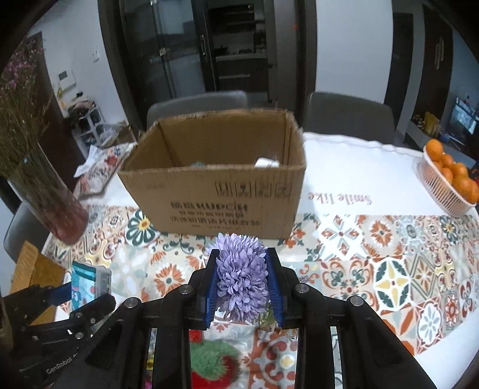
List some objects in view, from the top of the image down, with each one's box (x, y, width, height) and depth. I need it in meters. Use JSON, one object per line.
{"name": "gray chair", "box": [147, 91, 101, 37], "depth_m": 0.495}
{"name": "gray chair", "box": [303, 92, 92, 52], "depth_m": 0.489}
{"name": "cardboard box", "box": [119, 110, 187, 128], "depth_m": 0.177}

